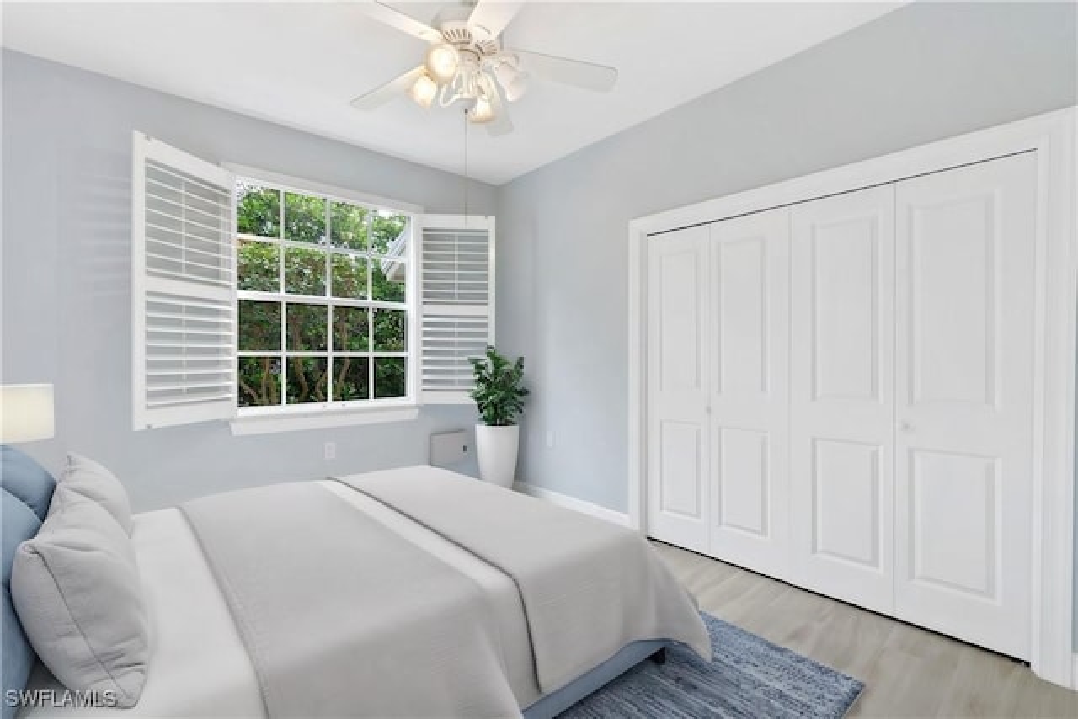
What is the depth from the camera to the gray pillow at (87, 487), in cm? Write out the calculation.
Edge pixels: (50, 504), (132, 523)
Real size parallel to the image plane ~ 30.1 cm
Size in pixels = sqrt((132 - 50)**2 + (523 - 504)**2) = 84 px
Focal length ~ 500 px
Distance = focal length * real size / size in pixels = 500 * 30.1 / 84 = 179.2 cm
